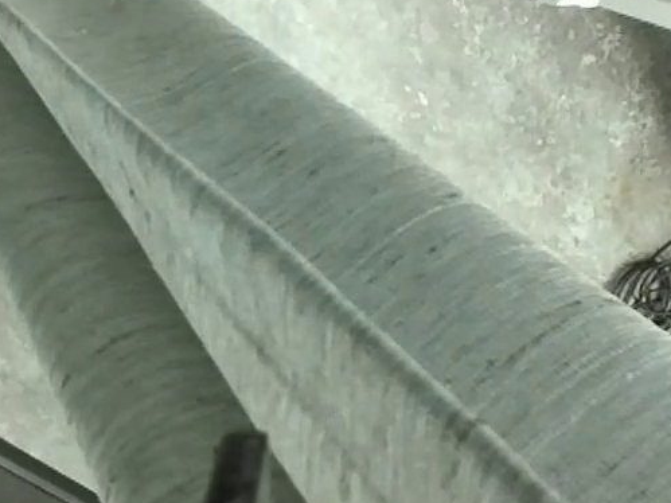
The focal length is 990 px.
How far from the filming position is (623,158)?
1.671m

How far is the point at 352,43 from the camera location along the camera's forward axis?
53.62 inches

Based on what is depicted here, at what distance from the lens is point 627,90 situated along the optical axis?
1.614m

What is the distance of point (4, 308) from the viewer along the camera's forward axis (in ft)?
4.251

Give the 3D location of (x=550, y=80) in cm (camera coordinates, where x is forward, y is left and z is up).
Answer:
(153.7, -33.0, 26.0)

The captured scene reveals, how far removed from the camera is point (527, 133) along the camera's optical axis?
1.559 meters

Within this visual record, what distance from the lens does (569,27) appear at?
59.49 inches

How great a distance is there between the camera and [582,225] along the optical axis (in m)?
1.697

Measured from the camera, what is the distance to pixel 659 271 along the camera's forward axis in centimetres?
182.4

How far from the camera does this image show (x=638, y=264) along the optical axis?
179.9cm
